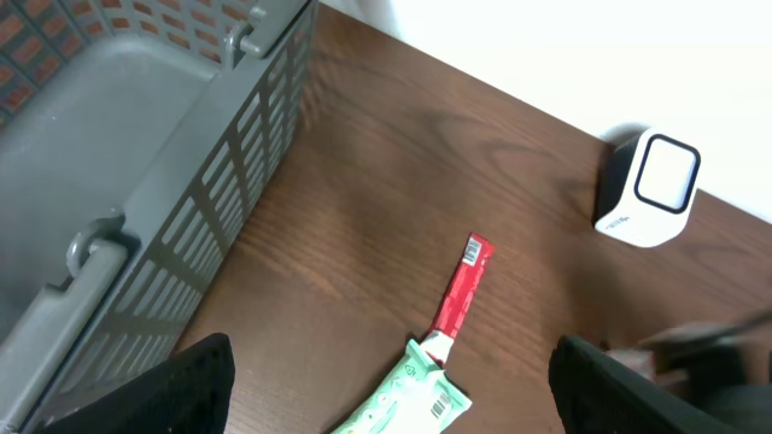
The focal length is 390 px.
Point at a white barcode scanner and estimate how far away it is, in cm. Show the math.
Position in the image: (653, 169)
Endpoints: (630, 242), (665, 136)
Size in pixels = sqrt((665 - 630)^2 + (242 - 136)^2) = 112 px
True size ≈ 13.4 cm
Distance from the camera = focal length * true size / size in pixels = 390 * 13.4 / 112 = 46.7 cm
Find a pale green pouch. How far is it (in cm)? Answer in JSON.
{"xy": [416, 403], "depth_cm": 36.8}
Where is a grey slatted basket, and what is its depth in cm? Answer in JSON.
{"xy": [151, 84], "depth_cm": 42.3}
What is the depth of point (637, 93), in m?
0.474
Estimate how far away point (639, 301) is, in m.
0.482
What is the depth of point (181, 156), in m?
0.150
